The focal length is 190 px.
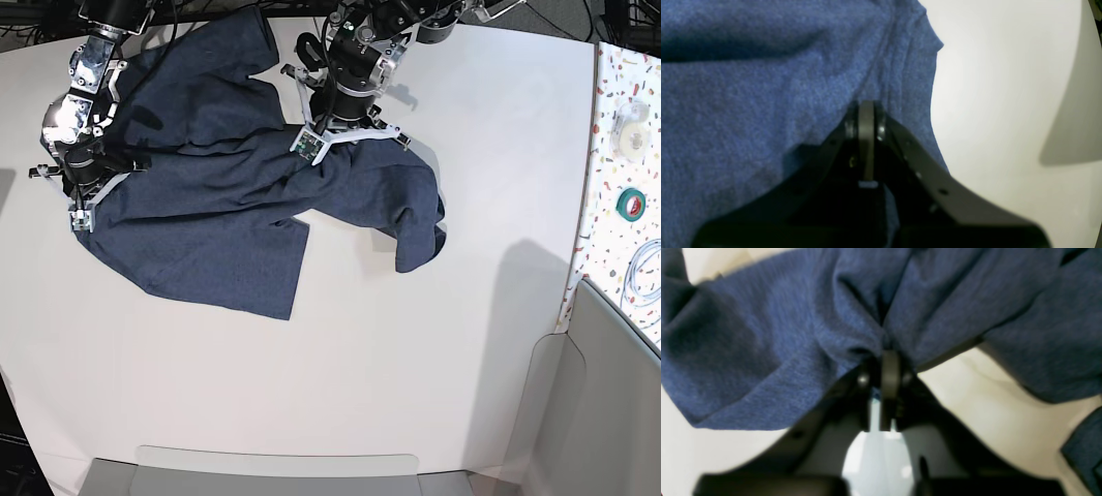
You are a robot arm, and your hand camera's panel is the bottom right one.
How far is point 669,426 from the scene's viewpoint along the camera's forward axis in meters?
0.224

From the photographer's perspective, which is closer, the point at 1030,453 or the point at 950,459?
the point at 950,459

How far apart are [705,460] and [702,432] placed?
3.3cm

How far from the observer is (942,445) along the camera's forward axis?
6.1cm

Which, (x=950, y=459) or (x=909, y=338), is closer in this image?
(x=950, y=459)

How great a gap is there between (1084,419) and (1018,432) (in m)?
0.041

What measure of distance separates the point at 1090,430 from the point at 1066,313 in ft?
0.254

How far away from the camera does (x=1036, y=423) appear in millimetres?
129

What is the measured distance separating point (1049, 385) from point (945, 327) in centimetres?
7.6

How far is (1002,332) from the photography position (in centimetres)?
12.0

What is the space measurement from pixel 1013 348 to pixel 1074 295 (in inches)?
1.89

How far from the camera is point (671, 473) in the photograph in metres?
0.230

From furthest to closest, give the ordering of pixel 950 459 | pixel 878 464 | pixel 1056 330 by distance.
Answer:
1. pixel 878 464
2. pixel 1056 330
3. pixel 950 459

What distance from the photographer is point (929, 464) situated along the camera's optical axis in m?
0.071

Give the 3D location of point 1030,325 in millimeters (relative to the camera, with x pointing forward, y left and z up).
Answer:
(117, -91, 31)

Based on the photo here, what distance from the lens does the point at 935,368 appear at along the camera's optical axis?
147 mm

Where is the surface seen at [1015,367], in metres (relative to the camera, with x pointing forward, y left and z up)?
(0.121, -0.085, 0.004)

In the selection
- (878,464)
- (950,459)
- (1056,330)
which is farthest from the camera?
(878,464)

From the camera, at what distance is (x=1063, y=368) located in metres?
0.112

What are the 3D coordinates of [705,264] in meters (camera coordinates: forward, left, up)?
(0.200, 0.196, 0.120)

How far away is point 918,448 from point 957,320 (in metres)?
0.077

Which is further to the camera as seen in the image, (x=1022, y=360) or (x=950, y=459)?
(x=1022, y=360)

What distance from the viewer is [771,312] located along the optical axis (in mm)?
152
